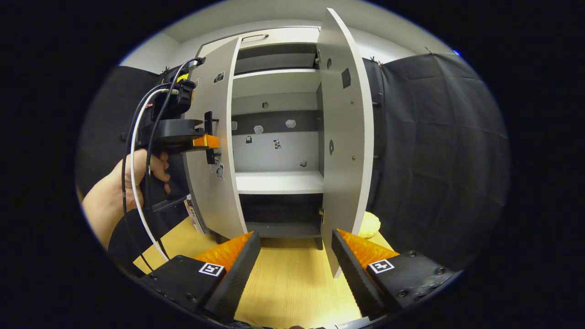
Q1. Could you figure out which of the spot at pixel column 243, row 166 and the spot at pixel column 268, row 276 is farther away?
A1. the spot at pixel column 243, row 166

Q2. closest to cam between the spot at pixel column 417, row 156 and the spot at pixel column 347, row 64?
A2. the spot at pixel column 347, row 64

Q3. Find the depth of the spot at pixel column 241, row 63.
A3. approximately 0.461 meters

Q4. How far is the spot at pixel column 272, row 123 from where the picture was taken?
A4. approximately 0.609 meters

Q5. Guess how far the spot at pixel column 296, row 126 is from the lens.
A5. approximately 0.613 meters

